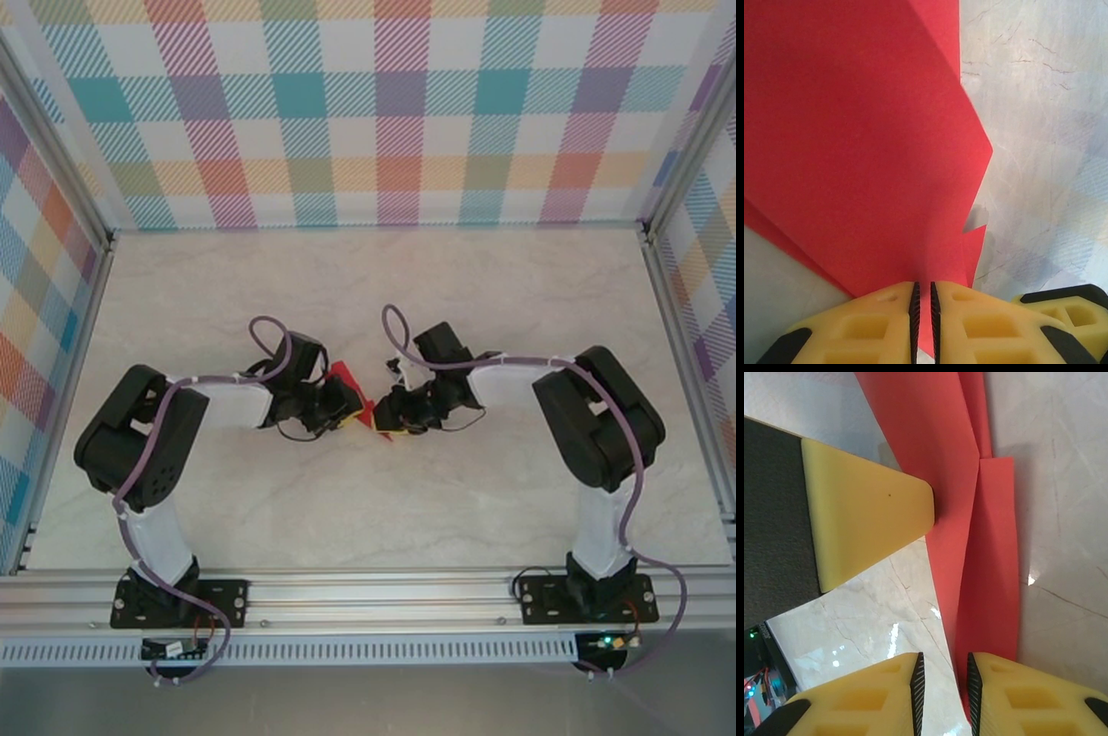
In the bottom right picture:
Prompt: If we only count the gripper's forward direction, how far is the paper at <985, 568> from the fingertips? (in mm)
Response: That'd be 10 millimeters.

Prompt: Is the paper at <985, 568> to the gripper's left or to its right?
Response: For the paper at <985, 568>, it's right.

